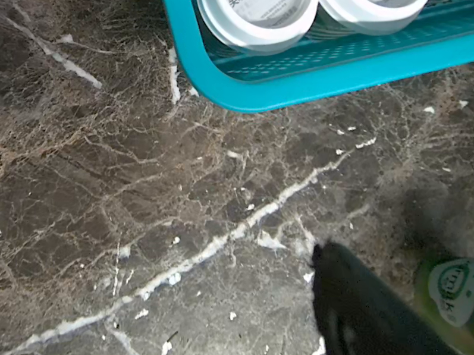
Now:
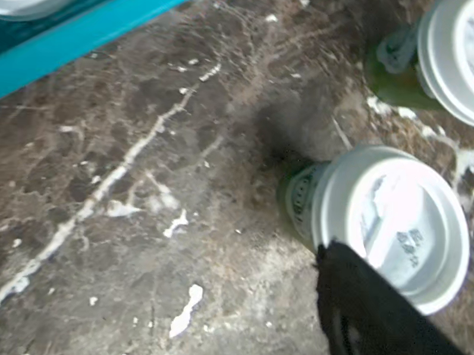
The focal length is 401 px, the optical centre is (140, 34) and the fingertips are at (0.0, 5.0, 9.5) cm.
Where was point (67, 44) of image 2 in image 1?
[299, 90]
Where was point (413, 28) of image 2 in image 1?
out of view
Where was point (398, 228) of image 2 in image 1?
out of view
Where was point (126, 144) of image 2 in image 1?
[282, 184]
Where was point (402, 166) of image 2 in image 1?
out of view
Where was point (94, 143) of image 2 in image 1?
[254, 174]
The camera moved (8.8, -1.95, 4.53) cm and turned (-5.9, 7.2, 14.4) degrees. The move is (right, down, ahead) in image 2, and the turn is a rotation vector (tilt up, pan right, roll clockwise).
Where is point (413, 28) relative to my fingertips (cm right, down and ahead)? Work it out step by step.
Same point in image 1: out of view, so can't triangulate
Estimated depth ≈ 24.2 cm
Right of the camera = (x − centre x) × depth / focal length = (413 − 140) × 24.2 / 401 = 16.5 cm
Down from the camera = (y − centre y) × depth / focal length = (28 − 34) × 24.2 / 401 = -0.4 cm
From the fingertips = (right, down, depth) − fingertips = (16.5, -0.4, 24.2) − (0.0, 5.0, 9.5) = (16.5, -5.4, 14.7) cm
Between the fingers? no
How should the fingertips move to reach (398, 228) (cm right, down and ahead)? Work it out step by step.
Same point in image 1: out of view, so can't triangulate
Estimated depth ≈ 19.3 cm
Right of the camera ≈ 12.5 cm
Down from the camera ≈ 8.8 cm
From the fingertips = (right, down, depth) − fingertips = (12.5, 8.8, 19.3) − (0.0, 5.0, 9.5) = (12.5, 3.8, 9.8) cm
Between the fingers? no
